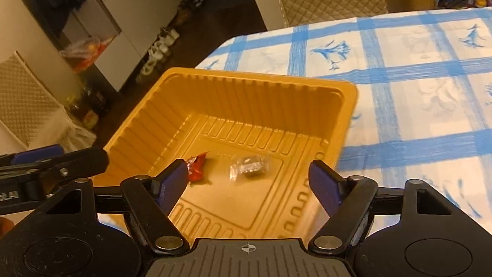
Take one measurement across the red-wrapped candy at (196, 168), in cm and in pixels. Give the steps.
True size: about 3.1 cm
Edges: (196, 155), (196, 182)
Apparent size = 182 - 155 = 27 px
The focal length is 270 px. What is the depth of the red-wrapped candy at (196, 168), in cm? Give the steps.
Distance = focal length * true size / apparent size = 270 * 3.1 / 27 = 31.0 cm
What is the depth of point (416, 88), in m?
0.281
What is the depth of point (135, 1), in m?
2.115
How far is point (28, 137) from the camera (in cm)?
137.7
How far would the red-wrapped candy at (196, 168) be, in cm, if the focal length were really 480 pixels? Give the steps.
Distance = focal length * true size / apparent size = 480 * 3.1 / 27 = 55.1 cm
